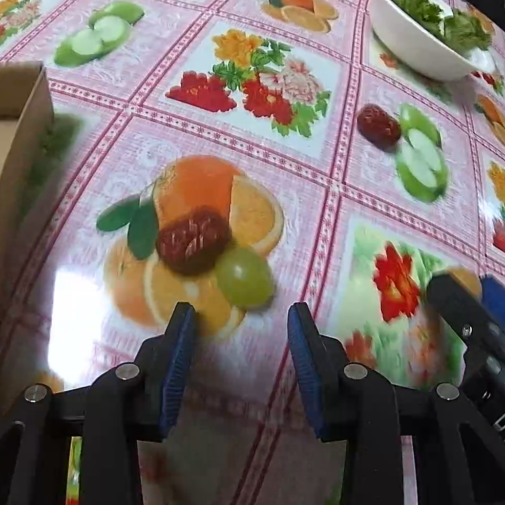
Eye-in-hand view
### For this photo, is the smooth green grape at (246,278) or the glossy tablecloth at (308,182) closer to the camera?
smooth green grape

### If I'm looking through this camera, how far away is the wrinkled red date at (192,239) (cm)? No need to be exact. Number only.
12

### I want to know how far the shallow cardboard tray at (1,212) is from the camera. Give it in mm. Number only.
99

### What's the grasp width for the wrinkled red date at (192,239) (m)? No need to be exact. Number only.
0.03

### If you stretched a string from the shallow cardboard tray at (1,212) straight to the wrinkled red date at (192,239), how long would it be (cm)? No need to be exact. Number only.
8

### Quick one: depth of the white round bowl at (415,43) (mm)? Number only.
198

